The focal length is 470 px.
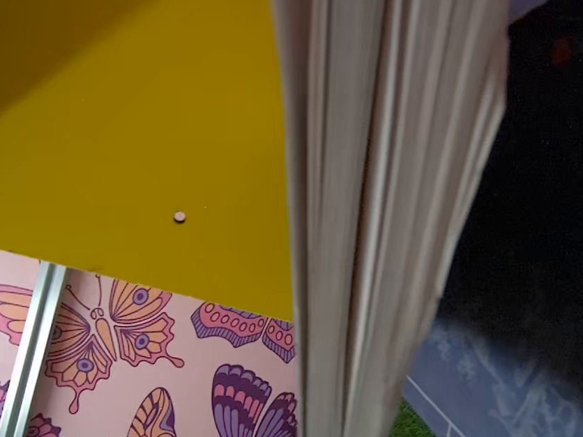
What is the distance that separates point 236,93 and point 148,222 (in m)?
0.075

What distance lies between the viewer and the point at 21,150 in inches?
8.79

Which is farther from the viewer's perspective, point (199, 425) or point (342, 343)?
point (199, 425)

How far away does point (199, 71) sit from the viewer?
236 millimetres

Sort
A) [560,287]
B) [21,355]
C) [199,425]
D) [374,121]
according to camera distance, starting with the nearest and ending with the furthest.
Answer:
[374,121] < [560,287] < [21,355] < [199,425]

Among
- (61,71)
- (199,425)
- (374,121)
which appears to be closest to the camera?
(374,121)

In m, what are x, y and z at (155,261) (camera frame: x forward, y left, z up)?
(0.242, 0.067, -0.020)

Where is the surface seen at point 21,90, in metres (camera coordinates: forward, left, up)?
(0.220, 0.118, 0.053)

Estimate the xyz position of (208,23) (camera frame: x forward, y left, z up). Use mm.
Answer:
(234, 39, 88)

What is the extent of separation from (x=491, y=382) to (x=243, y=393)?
0.619 metres

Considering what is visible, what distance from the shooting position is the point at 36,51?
0.220 metres

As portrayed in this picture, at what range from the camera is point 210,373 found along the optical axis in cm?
69.3

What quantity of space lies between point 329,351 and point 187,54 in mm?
193

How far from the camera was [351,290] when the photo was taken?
7.3cm

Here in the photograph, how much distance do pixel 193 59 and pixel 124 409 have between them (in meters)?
0.581

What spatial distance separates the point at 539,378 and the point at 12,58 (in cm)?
23.6

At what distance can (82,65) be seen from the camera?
0.225 meters

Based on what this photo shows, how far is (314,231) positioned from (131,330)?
2.115ft

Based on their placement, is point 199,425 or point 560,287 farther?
point 199,425

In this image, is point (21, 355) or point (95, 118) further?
point (21, 355)

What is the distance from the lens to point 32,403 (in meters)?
0.632

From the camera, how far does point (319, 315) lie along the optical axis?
0.073 metres

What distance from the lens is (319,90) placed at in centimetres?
6.9
